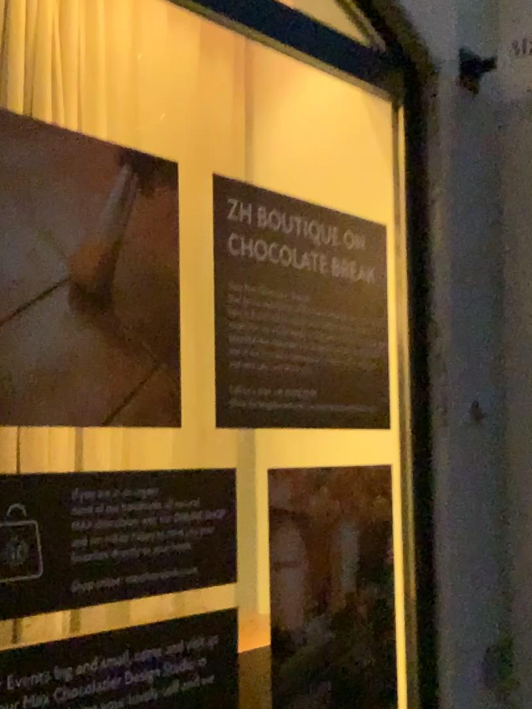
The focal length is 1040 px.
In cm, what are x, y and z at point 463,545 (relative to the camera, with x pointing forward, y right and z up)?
(271, 52, -50)

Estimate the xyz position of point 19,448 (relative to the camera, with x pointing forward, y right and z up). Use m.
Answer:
(2.04, -0.48, -0.18)

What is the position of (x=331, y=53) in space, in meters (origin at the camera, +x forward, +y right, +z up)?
(2.49, 0.16, 0.72)

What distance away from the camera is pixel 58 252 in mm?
1817

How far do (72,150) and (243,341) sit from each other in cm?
55

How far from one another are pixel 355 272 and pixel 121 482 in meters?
0.90

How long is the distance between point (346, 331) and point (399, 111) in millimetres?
649

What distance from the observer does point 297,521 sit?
89.3 inches

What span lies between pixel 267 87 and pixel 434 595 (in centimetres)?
161

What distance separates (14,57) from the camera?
2547 mm

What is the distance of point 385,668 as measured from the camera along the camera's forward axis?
251 centimetres

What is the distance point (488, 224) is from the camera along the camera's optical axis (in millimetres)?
2895

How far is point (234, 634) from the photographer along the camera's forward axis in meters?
2.08

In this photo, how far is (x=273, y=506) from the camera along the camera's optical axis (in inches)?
87.1

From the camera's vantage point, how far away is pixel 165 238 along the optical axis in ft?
6.63

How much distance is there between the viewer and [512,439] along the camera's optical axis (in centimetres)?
288
